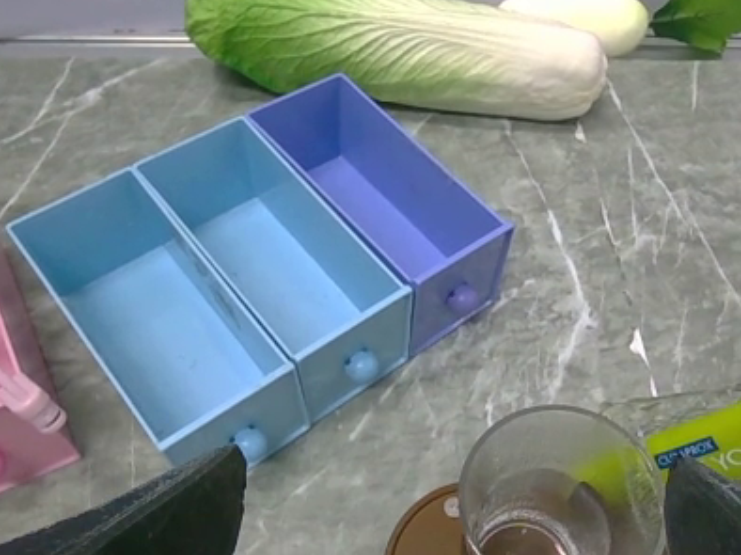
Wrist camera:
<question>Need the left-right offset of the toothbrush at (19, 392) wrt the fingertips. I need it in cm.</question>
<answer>My estimate is 20.5 centimetres left.</answer>
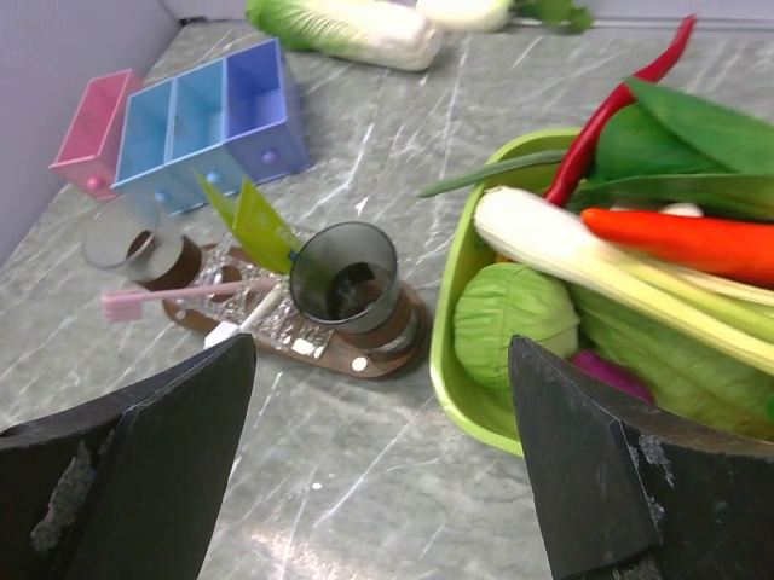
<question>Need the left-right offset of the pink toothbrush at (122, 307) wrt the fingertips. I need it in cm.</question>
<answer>My estimate is 20.7 centimetres left.</answer>
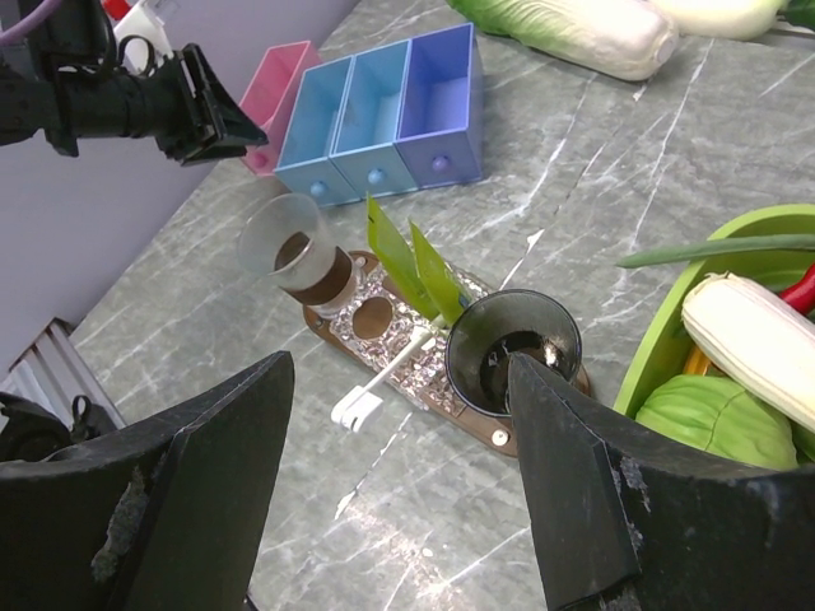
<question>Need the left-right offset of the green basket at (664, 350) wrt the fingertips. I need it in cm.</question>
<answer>My estimate is 17.2 centimetres right.</answer>
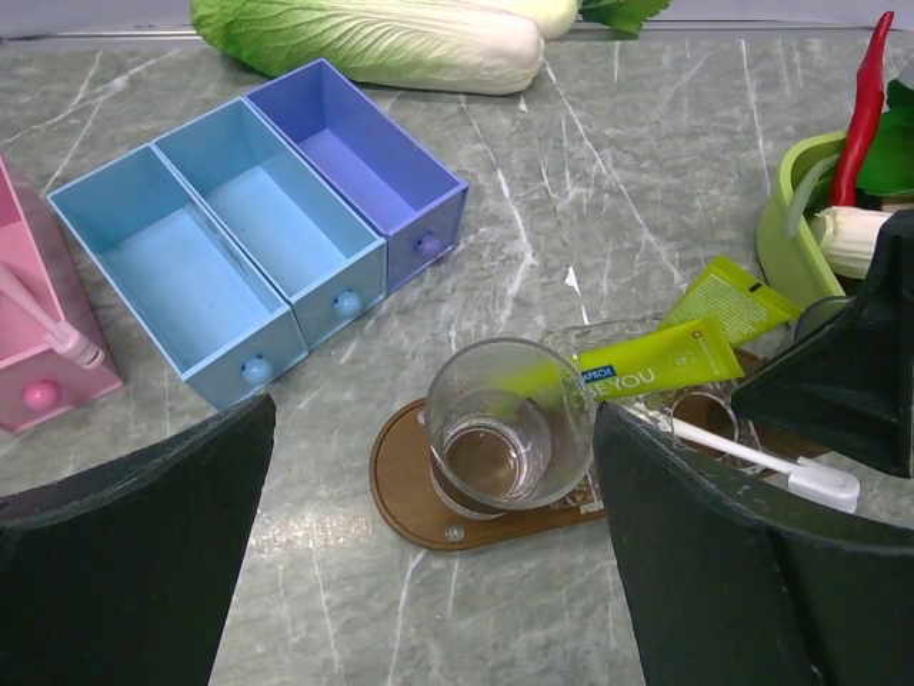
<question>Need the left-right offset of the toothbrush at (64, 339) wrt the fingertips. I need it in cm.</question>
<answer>My estimate is 20.8 centimetres left.</answer>
